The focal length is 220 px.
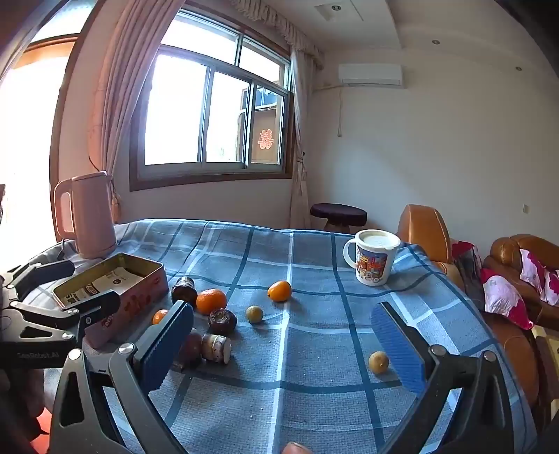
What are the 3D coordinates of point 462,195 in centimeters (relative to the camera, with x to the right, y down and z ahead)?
(199.8, -49.9, 170.3)

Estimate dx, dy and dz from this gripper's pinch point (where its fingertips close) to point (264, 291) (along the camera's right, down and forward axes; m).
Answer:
(-0.033, 0.056, 0.250)

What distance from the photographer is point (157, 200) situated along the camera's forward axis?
1236 mm

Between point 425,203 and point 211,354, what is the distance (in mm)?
2507

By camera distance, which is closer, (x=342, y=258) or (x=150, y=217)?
(x=342, y=258)

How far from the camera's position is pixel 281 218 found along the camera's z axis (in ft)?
8.250

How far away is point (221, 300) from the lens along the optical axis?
0.989ft

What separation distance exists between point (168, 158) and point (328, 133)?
1.917 meters

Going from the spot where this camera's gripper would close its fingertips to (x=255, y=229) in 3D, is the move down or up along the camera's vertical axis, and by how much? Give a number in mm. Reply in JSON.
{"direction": "up", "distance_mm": 65}

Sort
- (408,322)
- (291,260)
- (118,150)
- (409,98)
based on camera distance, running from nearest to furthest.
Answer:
(408,322) → (291,260) → (118,150) → (409,98)

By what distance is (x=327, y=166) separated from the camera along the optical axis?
8.280ft

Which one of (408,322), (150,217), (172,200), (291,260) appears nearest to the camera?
(408,322)

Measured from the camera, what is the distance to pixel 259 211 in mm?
2169

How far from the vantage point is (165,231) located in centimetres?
53.7

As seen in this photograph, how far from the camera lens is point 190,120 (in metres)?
1.356

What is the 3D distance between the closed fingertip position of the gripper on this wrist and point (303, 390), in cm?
14.3

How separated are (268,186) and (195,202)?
0.907 metres

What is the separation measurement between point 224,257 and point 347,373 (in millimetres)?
360

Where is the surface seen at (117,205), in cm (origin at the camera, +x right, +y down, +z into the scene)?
(-89.9, -19.2, 91.2)

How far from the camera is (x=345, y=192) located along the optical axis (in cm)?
248.6

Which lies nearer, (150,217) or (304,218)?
(150,217)

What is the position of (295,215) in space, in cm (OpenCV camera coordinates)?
(16.0, -29.9, 259.9)

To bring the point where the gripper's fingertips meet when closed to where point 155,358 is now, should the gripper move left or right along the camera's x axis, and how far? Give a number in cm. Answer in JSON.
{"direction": "left", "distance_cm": 5.1}

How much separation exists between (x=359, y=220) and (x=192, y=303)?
6.447 feet

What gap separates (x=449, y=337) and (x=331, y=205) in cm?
216.6

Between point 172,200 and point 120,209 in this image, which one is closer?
point 120,209

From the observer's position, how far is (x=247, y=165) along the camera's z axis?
1.959 meters
